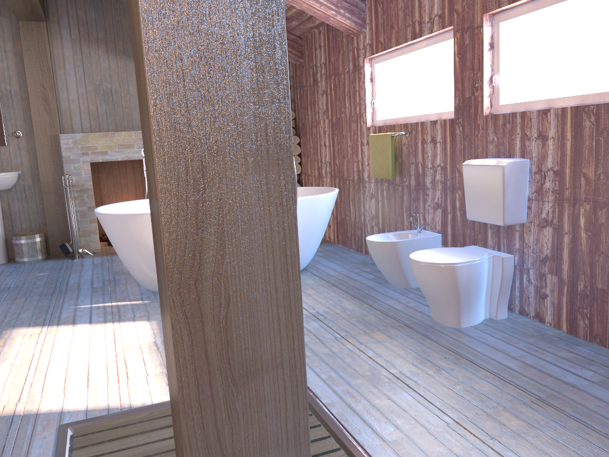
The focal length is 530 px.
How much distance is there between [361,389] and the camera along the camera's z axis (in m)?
2.28

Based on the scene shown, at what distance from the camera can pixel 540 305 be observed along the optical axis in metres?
2.93

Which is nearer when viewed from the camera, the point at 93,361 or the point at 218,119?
the point at 218,119

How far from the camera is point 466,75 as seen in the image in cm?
331

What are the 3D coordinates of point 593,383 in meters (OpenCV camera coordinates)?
(1.21, 0.65, 2.21)

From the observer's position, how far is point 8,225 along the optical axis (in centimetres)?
569

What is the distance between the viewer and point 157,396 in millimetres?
2330

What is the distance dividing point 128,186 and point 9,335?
4176 millimetres

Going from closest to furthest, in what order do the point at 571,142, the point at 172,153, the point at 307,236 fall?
1. the point at 172,153
2. the point at 571,142
3. the point at 307,236

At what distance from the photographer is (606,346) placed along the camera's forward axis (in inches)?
100

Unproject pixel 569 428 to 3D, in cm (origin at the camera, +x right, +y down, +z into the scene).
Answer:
(95, 72, 189)

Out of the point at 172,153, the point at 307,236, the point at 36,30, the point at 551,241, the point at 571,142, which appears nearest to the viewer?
the point at 172,153

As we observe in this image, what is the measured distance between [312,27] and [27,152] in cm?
331

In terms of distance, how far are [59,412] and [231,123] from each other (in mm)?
1844

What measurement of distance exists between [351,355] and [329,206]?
1.83 metres

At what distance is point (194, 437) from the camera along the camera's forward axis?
39.6 inches

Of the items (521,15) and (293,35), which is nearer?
(521,15)

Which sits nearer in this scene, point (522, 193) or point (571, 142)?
point (571, 142)

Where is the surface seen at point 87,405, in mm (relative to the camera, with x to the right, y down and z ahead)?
(-937, 765, 2279)

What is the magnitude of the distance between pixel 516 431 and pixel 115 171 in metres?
6.36

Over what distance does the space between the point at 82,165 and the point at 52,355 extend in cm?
329

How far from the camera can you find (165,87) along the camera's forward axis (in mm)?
904

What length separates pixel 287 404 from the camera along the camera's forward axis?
107cm
